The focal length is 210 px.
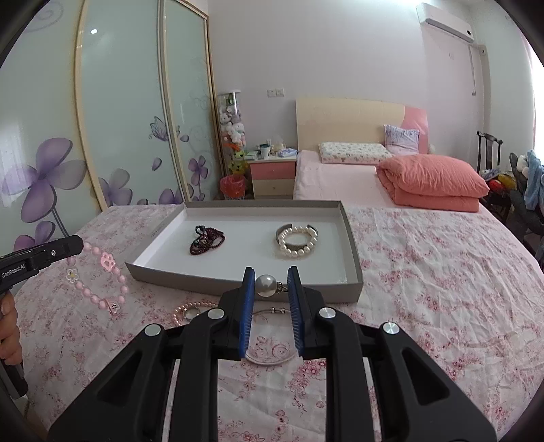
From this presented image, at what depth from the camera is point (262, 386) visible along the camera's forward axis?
5.63 inches

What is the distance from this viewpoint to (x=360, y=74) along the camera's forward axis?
1607 millimetres

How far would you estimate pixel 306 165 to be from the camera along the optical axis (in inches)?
65.23

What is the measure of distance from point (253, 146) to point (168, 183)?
1098 millimetres

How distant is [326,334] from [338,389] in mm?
28

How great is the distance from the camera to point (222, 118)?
6.158ft

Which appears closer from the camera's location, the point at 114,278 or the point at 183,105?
the point at 114,278

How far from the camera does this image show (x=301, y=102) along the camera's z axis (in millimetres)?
1838

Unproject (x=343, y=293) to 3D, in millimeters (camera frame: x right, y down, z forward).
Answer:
(77, 78, 206)

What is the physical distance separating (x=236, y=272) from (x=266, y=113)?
2087mm

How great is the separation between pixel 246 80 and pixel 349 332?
7.694 feet

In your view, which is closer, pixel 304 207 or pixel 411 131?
pixel 304 207

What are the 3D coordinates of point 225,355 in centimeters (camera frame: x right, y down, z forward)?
(-1.7, 4.9, 6.4)

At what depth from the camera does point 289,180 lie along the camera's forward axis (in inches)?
77.06

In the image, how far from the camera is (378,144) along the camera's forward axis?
5.837 ft

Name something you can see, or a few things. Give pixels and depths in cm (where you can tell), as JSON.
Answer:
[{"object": "pearl strand", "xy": [190, 310]}, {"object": "tray", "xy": [353, 272], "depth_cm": 24.0}, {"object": "pink bead bracelet", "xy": [101, 261]}, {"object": "pearl ring", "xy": [265, 285]}]

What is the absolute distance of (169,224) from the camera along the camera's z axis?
1.211 ft
